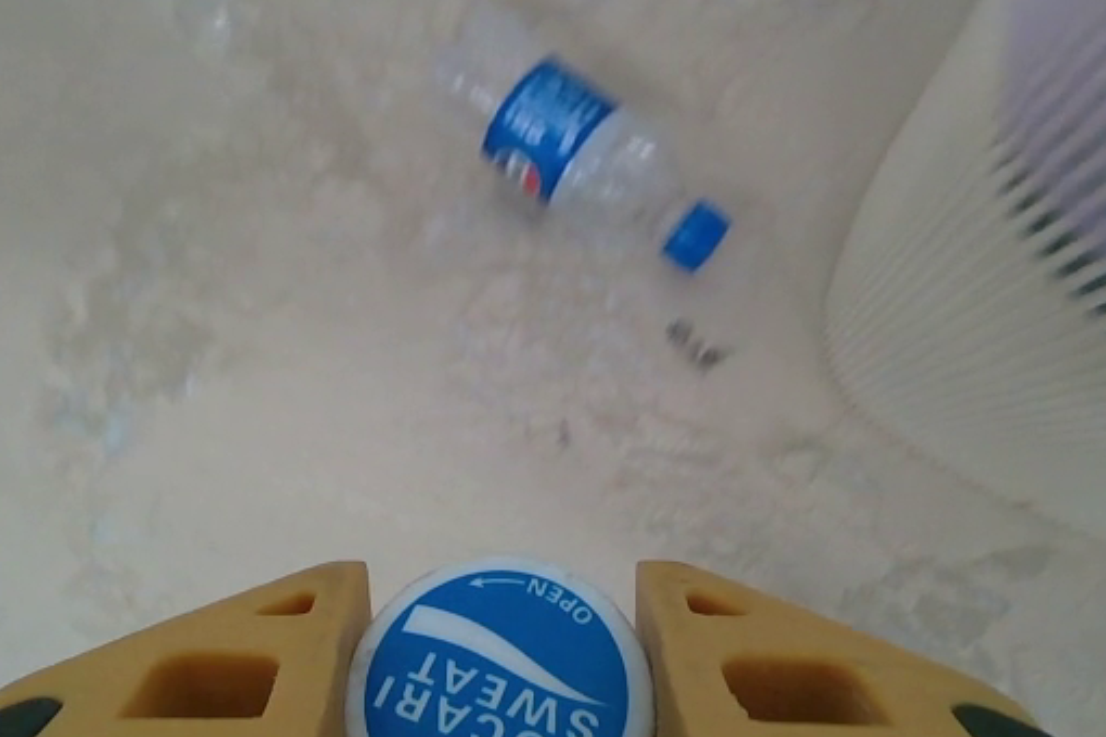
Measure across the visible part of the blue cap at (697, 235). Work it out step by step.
Actual size: about 3.1 cm
Opposite edges: (675, 263), (719, 209)
Size in the image = sqrt((719 - 675)^2 + (263 - 209)^2) = 70 px
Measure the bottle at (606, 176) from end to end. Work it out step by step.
Actual size: about 15.3 cm
Opposite edges: (449, 52), (710, 257)
Size in the image = sqrt((710 - 449)^2 + (257 - 52)^2) = 332 px
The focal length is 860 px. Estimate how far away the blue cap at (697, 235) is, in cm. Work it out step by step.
Depth = focal length * actual size / size in the image = 860 * 3.1 / 70 = 38.1 cm
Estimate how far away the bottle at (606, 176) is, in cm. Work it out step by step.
Depth = focal length * actual size / size in the image = 860 * 15.3 / 332 = 39.6 cm
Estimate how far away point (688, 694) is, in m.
0.064
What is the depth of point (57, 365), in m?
0.423
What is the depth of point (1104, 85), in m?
0.157
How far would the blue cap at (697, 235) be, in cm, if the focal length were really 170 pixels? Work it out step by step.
Depth = focal length * actual size / size in the image = 170 * 3.1 / 70 = 7.5 cm
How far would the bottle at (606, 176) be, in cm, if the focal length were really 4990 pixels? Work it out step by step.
Depth = focal length * actual size / size in the image = 4990 * 15.3 / 332 = 230.0 cm
